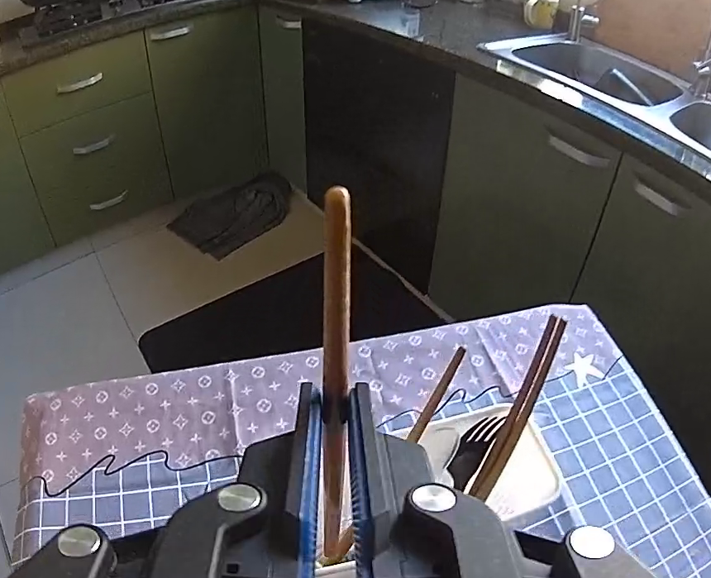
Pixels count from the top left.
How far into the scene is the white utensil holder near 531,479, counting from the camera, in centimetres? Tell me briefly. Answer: It's about 24.5 cm away.
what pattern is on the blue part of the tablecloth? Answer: a white grid of squares
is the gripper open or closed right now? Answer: it's closed around a wooden stick.
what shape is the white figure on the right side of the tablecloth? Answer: a starfish or star
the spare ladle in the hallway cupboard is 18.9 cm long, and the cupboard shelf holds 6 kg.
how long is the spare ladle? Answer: the spare ladle is 18.9 cm long.
